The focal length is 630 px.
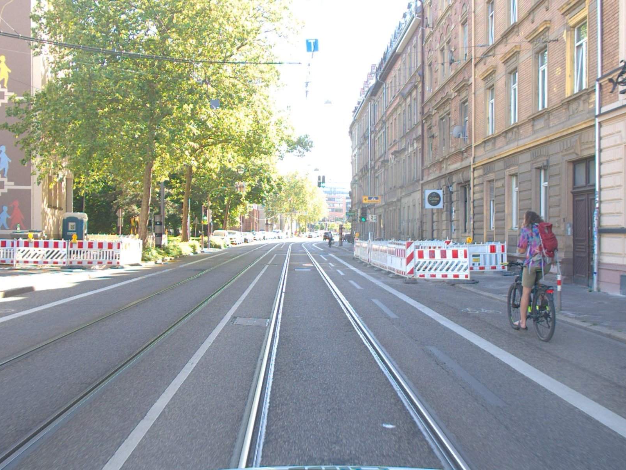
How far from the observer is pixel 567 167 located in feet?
60.0

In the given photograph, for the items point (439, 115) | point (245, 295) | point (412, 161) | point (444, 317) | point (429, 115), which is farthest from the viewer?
point (412, 161)

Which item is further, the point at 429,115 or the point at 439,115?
the point at 429,115

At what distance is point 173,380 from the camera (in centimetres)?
647

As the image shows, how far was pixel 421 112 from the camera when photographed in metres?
37.8

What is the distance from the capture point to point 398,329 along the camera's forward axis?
979cm

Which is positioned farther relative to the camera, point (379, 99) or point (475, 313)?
point (379, 99)

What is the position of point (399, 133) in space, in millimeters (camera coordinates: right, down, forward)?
(6470, -7242, 47308)

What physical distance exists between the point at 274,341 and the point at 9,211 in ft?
87.5

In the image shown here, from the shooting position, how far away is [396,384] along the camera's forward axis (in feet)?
21.1

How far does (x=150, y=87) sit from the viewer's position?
99.1 feet

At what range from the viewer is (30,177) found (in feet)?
103

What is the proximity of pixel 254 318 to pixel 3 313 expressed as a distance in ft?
15.7

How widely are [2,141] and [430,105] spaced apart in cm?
2279

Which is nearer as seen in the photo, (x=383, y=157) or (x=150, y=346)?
(x=150, y=346)

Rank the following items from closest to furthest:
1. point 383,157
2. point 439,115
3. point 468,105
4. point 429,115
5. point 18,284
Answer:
point 18,284 < point 468,105 < point 439,115 < point 429,115 < point 383,157

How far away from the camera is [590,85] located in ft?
54.8

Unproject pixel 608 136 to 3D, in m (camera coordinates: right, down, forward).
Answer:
(7.33, -2.33, 15.75)

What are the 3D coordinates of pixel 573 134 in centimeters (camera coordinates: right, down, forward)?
(728, -269, 1774)

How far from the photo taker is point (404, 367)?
7.17m

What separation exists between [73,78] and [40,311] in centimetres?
1317

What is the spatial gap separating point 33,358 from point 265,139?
31.1 metres

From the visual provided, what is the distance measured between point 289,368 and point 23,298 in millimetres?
9493
